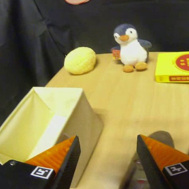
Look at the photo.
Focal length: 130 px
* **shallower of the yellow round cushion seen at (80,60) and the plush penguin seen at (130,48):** plush penguin
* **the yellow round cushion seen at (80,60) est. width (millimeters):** 159
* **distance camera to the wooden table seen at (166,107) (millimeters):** 366
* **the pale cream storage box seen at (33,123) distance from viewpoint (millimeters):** 364
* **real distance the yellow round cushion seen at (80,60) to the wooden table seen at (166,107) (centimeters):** 43.4
